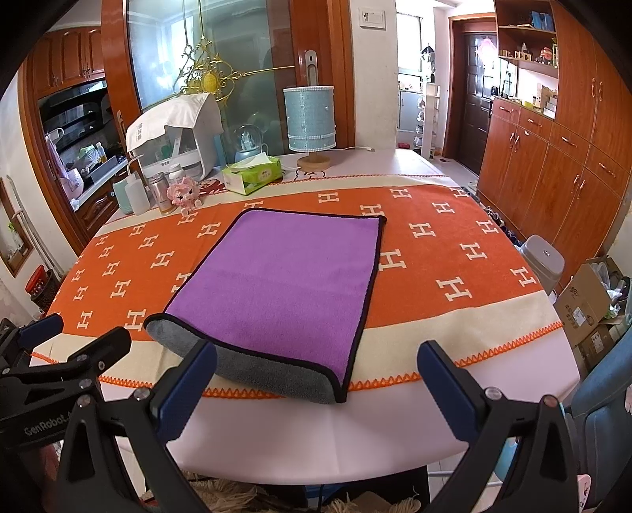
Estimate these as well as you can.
(1) the depth at the spot at pixel (x=245, y=427)? No need to be exact.
Solution: Estimated at 217 millimetres.
(2) Depth reading at the spot at pixel (x=177, y=429)? No need to be exact.
Solution: I'd estimate 67 millimetres.
(3) Pick the farther one: the spot at pixel (x=213, y=178) or the spot at pixel (x=278, y=262).
Solution: That's the spot at pixel (x=213, y=178).
(4) What distance is there between the spot at pixel (x=177, y=429) and the spot at pixel (x=213, y=178)? No need to be exact.
Solution: The distance is about 782 millimetres.
(5) Tell me the distance from the viewpoint to the spot at pixel (x=511, y=253). No need to be exact.
Solution: Close to 368 millimetres.
(6) distance from the spot at pixel (x=278, y=262) to the spot at pixel (x=245, y=427)? No need to be exact.
Solution: About 252 millimetres apart.
(7) Is the spot at pixel (x=349, y=318) more distant from the camera than 500 millimetres? True or false?
Solution: false
(8) At what distance from the camera does the spot at pixel (x=331, y=290) appear? No need to be exact.
Solution: About 339 millimetres.
